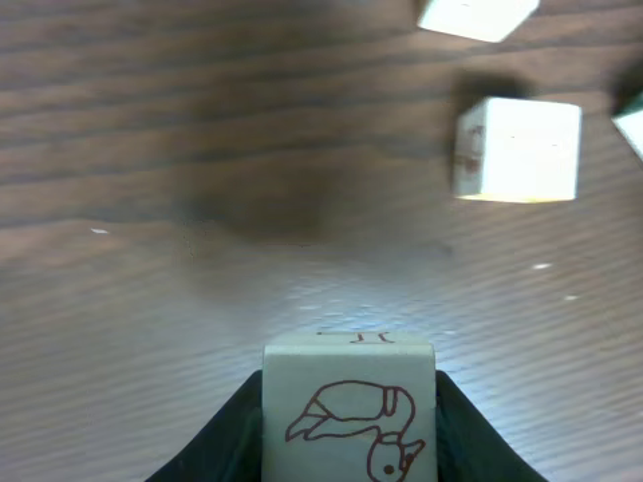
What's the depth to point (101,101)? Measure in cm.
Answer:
16.0 cm
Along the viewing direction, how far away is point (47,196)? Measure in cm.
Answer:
16.1 cm
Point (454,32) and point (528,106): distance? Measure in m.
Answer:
0.046 m
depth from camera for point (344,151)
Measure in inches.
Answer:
6.4 in
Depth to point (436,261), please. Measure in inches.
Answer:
6.5 in
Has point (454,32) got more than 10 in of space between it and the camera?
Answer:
No
